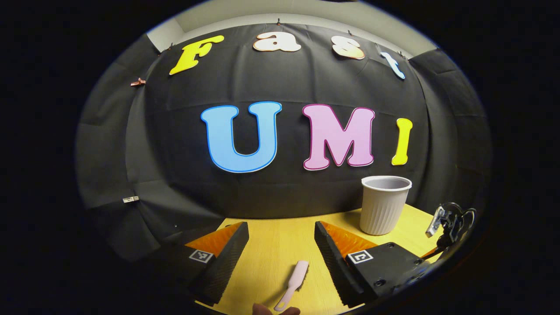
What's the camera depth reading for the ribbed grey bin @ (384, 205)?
30.8cm.
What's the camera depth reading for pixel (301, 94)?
40.1cm.
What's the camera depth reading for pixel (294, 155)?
45.4cm.
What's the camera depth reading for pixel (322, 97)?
40.4cm.
